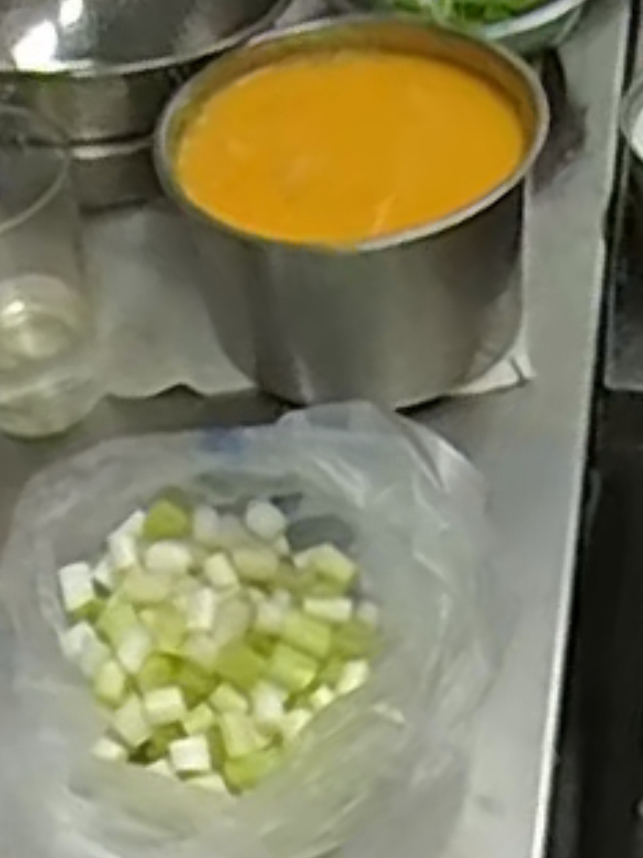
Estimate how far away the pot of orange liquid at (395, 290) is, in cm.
76.5
